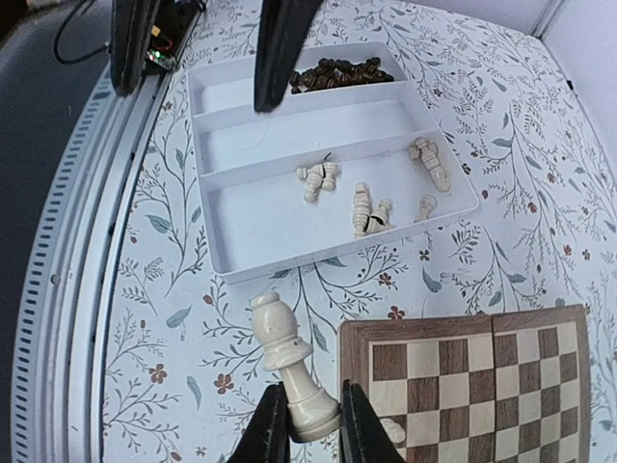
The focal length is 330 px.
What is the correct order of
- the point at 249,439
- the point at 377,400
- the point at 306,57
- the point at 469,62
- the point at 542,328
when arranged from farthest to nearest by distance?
the point at 469,62, the point at 306,57, the point at 542,328, the point at 377,400, the point at 249,439

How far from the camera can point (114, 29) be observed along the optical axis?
2.67 inches

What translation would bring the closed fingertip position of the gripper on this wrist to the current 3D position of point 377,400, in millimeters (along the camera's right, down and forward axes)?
(54, 88, 147)

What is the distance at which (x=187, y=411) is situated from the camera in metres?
0.25

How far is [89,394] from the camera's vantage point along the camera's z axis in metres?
0.24

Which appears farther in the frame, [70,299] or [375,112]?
[375,112]

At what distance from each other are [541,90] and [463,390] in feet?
1.70

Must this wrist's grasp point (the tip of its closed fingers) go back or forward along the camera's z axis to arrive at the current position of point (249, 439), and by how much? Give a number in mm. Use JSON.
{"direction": "back", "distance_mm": 29}

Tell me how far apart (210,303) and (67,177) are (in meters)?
0.25

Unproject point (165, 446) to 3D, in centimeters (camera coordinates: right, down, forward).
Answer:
(-13.1, 19.6, 23.3)

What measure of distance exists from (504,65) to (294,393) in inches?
24.16

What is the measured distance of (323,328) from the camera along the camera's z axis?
0.28 metres

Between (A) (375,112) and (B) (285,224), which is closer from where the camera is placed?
(B) (285,224)

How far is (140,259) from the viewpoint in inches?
11.75

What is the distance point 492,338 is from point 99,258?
397 mm

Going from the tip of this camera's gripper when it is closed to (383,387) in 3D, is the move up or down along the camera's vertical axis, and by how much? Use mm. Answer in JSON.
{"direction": "down", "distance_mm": 77}

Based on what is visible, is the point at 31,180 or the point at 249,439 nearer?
the point at 249,439

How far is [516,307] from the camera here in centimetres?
30.0

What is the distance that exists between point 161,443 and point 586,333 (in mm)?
452

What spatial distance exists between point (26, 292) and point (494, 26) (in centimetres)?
89.2

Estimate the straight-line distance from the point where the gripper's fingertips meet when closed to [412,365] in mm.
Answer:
190

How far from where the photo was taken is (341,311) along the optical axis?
293mm

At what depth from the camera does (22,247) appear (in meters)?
0.29

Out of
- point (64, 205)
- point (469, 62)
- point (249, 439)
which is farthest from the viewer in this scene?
point (469, 62)

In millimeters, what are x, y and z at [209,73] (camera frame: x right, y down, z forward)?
(-126, -196, 371)

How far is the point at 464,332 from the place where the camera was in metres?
0.26

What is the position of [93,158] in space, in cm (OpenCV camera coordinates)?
(-26.8, -8.7, 34.0)
